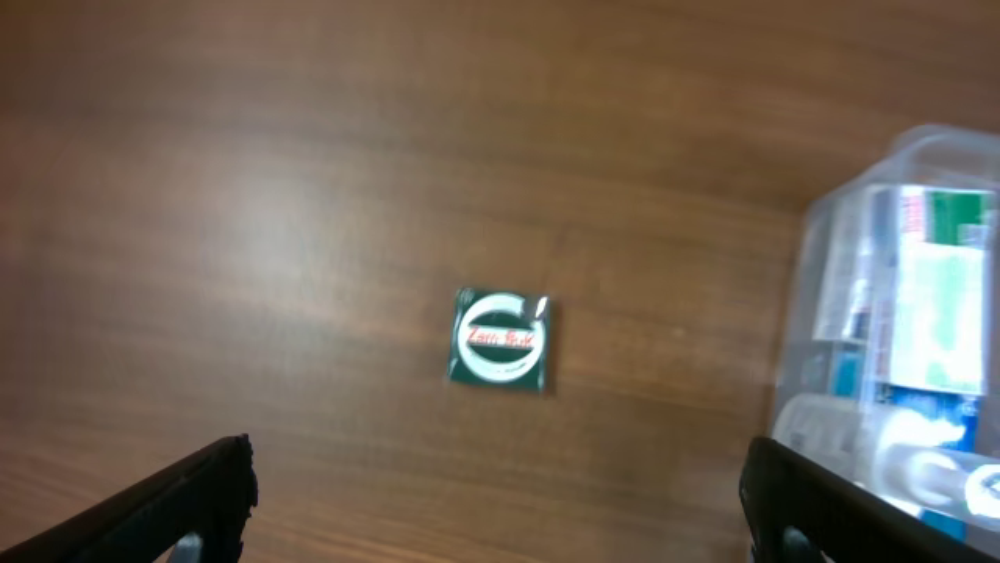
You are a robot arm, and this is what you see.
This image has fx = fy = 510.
(1) need width of the green ointment box
Solution: About 0.063 m.
(2) Give me the depth of the green ointment box.
Solution: About 0.333 m.
